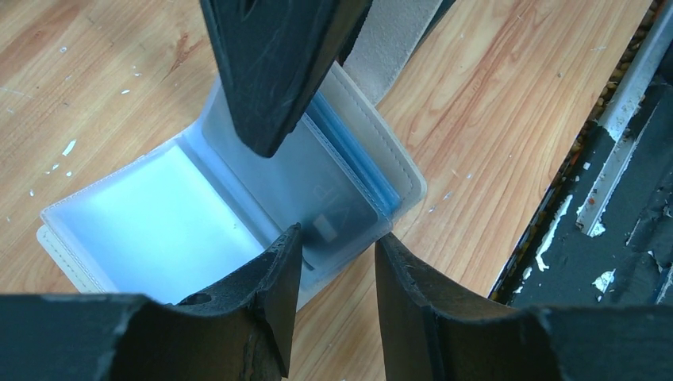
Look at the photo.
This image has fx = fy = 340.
Query: Distance from camera to the dark credit card located at [333, 202]: does it exceed 10 cm?
Result: Yes
Query: depth from camera for the card holder located at [143, 222]
Report lengths in cm. Leave out the unit.
Result: 15.5
Query: Which one's further back, pixel [274, 325] or pixel [507, 101]?
Result: pixel [507, 101]
Query: I'd like the distance from the camera to pixel [628, 68]. Report lengths in cm. Leave out the unit.
Result: 20.4
Query: How far does the camera sit from pixel [524, 216] (cm)? Leave out the unit.
Result: 17.9
Query: Next: pixel [232, 226] or pixel [459, 37], which is closer to the camera?
Result: pixel [232, 226]
Query: What is the direct line distance between the dark credit card located at [333, 202] and pixel [611, 152] (cm)? Leave out the unit.
Result: 16.7
Query: depth of pixel [611, 152]
Report lengths in cm. Leave out the unit.
Result: 19.1
